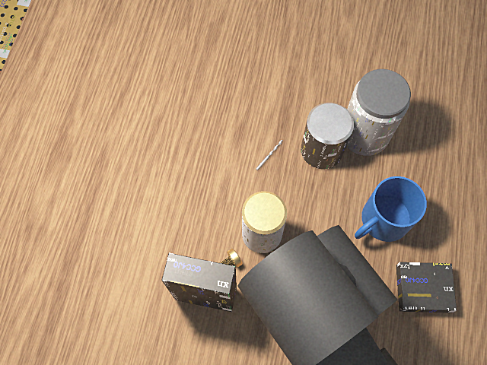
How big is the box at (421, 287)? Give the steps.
Real span ~ 8.6 cm
Endpoints: (397, 287), (453, 287)
Apparent span = 453 - 397 = 56 px
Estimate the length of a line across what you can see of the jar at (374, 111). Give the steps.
Real span ~ 8.5 cm
Endpoints: (350, 100), (399, 124)
Apparent span = sqrt((399 - 350)**2 + (124 - 100)**2) = 55 px
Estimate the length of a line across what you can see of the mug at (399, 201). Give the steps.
Real span ~ 11.1 cm
Endpoints: (376, 238), (412, 181)
Apparent span = sqrt((412 - 376)**2 + (238 - 181)**2) = 67 px
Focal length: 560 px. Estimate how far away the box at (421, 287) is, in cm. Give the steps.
Distance = focal length * real span / apparent span = 560 * 8.6 / 56 = 86.0 cm
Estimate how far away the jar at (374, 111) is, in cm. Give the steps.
Distance = focal length * real span / apparent span = 560 * 8.5 / 55 = 86.5 cm
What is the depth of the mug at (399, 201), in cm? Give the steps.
Distance = focal length * real span / apparent span = 560 * 11.1 / 67 = 92.8 cm
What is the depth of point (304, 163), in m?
0.97
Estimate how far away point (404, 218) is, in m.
0.93
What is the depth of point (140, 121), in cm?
100.2
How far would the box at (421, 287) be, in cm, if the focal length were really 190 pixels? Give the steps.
Distance = focal length * real span / apparent span = 190 * 8.6 / 56 = 29.2 cm
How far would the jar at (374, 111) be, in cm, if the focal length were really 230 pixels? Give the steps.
Distance = focal length * real span / apparent span = 230 * 8.5 / 55 = 35.5 cm
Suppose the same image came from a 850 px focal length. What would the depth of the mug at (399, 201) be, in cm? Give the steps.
Distance = focal length * real span / apparent span = 850 * 11.1 / 67 = 140.8 cm
